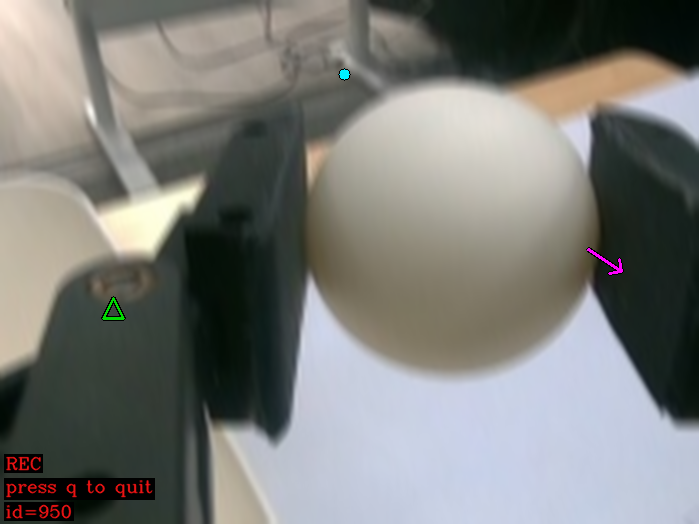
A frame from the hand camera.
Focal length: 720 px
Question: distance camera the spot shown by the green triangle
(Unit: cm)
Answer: Around 7 cm.

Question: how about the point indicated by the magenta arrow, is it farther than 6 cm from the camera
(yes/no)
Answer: Yes.

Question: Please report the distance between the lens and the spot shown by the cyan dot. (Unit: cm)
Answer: Around 224 cm.

